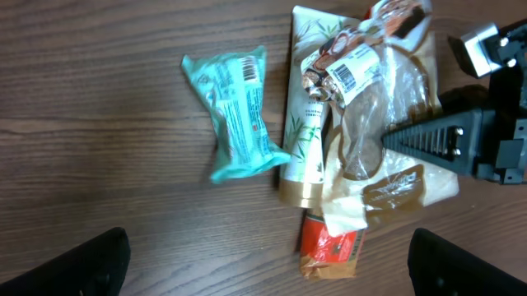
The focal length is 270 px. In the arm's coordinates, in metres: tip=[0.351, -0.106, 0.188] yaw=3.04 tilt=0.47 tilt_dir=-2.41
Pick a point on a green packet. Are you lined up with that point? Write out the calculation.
Green packet: at (226, 76)
Spot straight below the gripper: (202, 160)
Offset right in the image ≈ 0.020 m
Offset up in the image ≈ 0.083 m
Image right, in the arm's axes = (cos(yaw), sin(yaw)) = (cos(3.04), sin(3.04)) = (-0.995, 0.101)
Image up, in the arm's axes = (-sin(yaw), cos(yaw)) = (-0.101, -0.995)
Move = offset right × image right + offset up × image up = 0.020 × (-0.995, 0.101) + 0.083 × (-0.101, -0.995) = (-0.028, -0.081) m
Target = tip + move = (0.351, -0.106) + (-0.028, -0.081) = (0.323, -0.187) m
Distance to move = √((-0.028)² + (-0.081)²) = 0.086 m
Lined up (within 0.02 m)? 0.086 ≥ 0.02, so no
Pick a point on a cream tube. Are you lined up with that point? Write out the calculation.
Cream tube: at (317, 25)
Spot straight below the gripper: (202, 160)
Offset right in the image ≈ 0.119 m
Offset up in the image ≈ 0.144 m
Image right, in the arm's axes = (cos(yaw), sin(yaw)) = (cos(3.04), sin(3.04)) = (-0.995, 0.101)
Image up, in the arm's axes = (-sin(yaw), cos(yaw)) = (-0.101, -0.995)
Move = offset right × image right + offset up × image up = 0.119 × (-0.995, 0.101) + 0.144 × (-0.101, -0.995) = (-0.133, -0.131) m
Target = tip + move = (0.351, -0.106) + (-0.133, -0.131) = (0.218, -0.237) m
Distance to move = √((-0.133)² + (-0.131)²) = 0.187 m
Lined up (within 0.02 m)? 0.187 ≥ 0.02, so no
